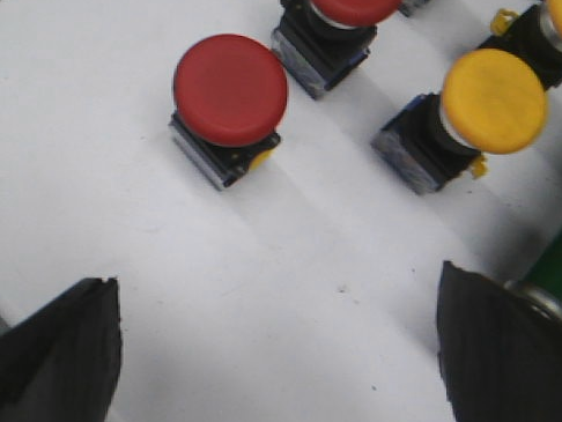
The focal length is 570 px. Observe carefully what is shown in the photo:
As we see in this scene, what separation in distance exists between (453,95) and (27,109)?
0.585 feet

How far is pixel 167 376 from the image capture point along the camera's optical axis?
238mm

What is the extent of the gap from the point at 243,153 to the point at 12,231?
10.4 cm

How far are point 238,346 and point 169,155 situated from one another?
89 millimetres

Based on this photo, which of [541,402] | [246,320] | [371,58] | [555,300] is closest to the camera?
[541,402]

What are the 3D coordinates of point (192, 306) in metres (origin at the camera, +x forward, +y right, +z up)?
(0.244, -0.038, -0.041)

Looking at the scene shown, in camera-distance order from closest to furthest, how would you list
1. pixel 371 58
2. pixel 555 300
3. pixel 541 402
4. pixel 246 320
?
1. pixel 541 402
2. pixel 555 300
3. pixel 246 320
4. pixel 371 58

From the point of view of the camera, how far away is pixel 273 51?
0.265m

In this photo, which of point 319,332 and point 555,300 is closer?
point 555,300

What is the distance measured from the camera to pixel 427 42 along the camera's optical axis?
28.2cm

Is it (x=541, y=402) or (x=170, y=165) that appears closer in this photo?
(x=541, y=402)

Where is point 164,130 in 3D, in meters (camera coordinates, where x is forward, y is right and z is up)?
(0.255, -0.053, 0.037)

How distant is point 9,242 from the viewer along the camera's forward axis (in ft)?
0.776

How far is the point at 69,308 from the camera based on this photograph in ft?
0.319

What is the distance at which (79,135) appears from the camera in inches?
9.79

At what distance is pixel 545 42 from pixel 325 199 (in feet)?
0.366

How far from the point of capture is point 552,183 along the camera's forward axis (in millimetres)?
279

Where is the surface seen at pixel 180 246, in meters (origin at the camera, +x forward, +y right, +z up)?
(0.248, -0.044, -0.016)

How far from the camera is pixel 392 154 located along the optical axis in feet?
0.847

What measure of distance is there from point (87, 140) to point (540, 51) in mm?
197

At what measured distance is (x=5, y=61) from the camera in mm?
249

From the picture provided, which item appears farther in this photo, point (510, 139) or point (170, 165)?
point (170, 165)

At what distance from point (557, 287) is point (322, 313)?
9.6 centimetres
